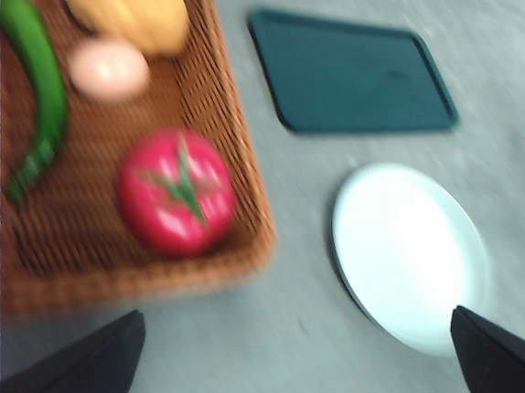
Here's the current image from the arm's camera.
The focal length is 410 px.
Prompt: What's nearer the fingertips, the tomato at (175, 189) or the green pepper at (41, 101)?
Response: the tomato

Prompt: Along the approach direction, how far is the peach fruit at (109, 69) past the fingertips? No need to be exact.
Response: 24cm

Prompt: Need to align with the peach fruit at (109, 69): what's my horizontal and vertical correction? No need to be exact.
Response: left 15cm, up 7cm

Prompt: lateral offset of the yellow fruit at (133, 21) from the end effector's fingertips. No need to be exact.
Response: left 13cm

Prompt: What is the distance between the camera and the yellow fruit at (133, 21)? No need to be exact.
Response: 33cm

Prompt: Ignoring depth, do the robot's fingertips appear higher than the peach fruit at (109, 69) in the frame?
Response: no

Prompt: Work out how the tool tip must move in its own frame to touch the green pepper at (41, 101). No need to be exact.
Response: left 19cm, up 5cm, forward 20cm

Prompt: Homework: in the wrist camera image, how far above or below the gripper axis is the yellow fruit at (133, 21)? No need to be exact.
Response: up 10cm

